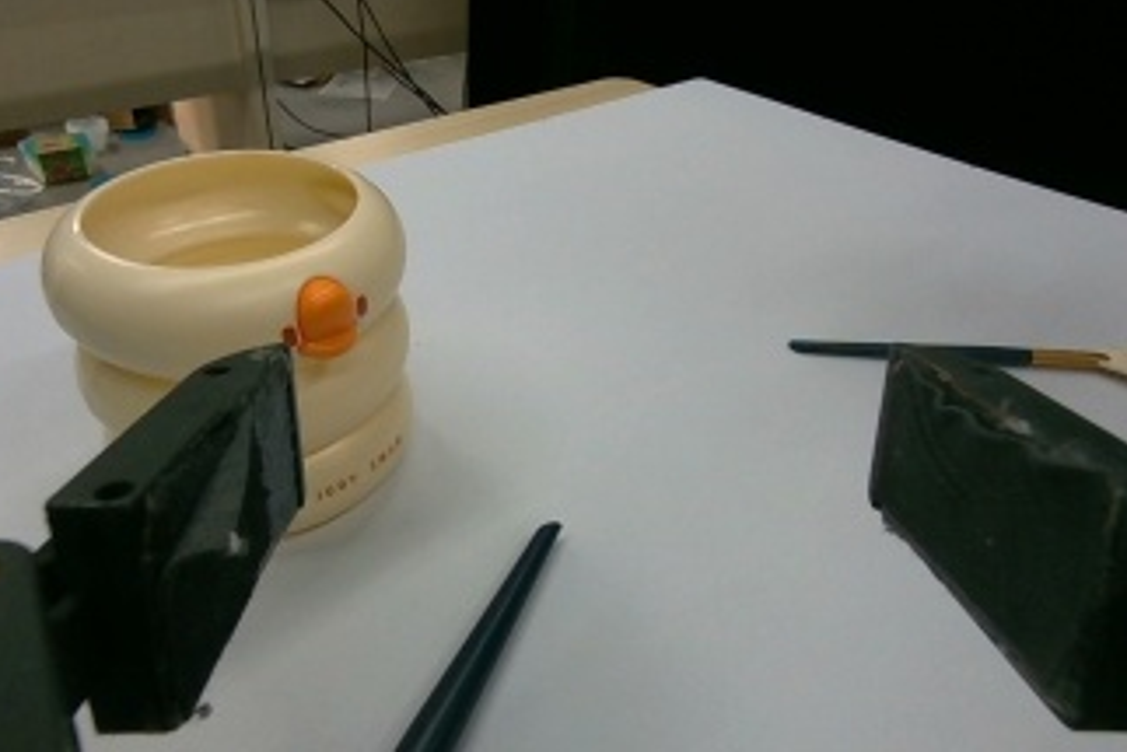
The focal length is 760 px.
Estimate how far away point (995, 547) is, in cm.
7.6
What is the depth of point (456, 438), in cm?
28.8
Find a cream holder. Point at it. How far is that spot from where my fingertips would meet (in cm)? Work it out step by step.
Where the fingertips would meet: at (592, 382), depth ≈ 11.4 cm
Cream holder: at (225, 274), depth ≈ 19.2 cm
Ahead = object depth − fingertip depth = 19.2 − 11.4 = 7.8 cm
Right of the fingertips ≈ -8.6 cm
Down from the fingertips ≈ -2.2 cm
Total distance = √(ahead² + right² + down²) = √(7.8² + (-8.6)² + (-2.2)²) = 11.8 cm
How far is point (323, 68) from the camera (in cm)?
173.2
